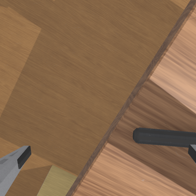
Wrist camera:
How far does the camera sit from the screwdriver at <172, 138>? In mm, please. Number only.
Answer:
175
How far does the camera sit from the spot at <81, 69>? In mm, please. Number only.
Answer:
882
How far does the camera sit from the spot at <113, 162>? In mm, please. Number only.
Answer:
204
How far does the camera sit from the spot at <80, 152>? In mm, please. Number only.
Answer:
998
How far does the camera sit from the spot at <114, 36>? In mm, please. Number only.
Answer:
832
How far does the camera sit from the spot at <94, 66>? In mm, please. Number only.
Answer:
874
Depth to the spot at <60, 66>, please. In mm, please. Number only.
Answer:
885
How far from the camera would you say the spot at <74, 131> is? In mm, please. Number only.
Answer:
968
